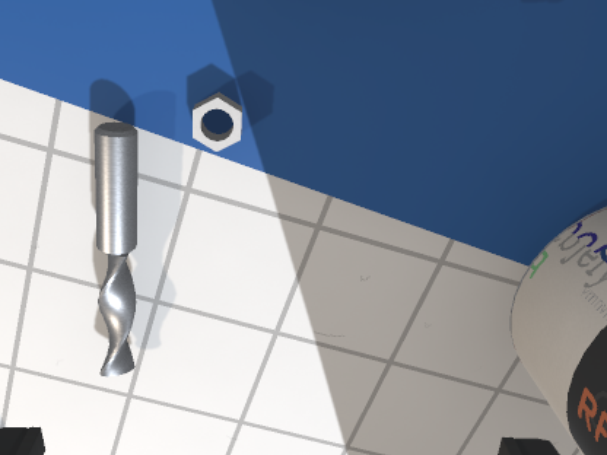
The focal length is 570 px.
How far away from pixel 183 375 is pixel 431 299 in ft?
0.28

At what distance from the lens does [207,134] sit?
15.1 cm

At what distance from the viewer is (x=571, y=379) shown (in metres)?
0.15

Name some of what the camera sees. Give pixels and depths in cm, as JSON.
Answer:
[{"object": "nut", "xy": [209, 136], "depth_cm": 15.1}]

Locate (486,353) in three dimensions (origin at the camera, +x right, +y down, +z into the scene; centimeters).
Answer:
(6.1, 4.2, 19.8)

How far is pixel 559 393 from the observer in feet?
0.52

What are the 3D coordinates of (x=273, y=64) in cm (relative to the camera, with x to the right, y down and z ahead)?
(-0.8, -4.3, 14.9)

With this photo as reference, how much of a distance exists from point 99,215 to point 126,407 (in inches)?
3.20

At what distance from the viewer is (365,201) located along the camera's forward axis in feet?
0.55

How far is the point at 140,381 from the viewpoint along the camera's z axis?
0.634 ft

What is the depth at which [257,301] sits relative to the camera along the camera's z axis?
0.599ft

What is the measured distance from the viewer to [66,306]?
0.18 meters

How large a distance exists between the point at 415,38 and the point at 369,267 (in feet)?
0.23

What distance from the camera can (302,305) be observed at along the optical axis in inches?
7.27
